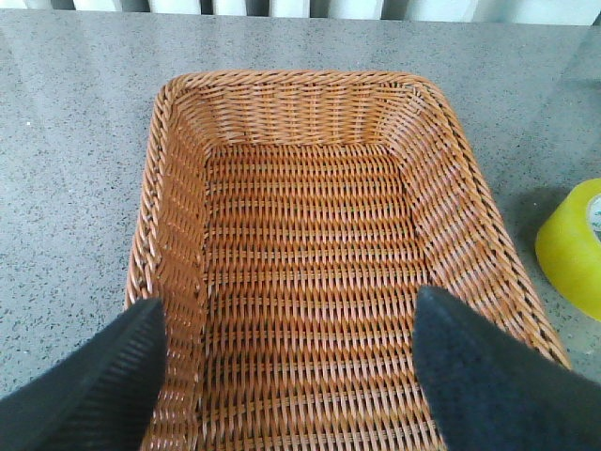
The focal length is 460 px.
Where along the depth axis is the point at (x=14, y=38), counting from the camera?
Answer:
51.1 cm
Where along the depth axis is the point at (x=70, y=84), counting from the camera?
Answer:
47.1 cm
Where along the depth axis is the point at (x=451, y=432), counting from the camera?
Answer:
9.1 cm
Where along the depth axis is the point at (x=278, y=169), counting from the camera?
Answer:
40.7 cm
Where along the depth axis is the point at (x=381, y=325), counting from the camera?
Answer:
32.0 cm
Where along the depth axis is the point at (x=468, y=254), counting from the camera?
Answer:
32.5 cm
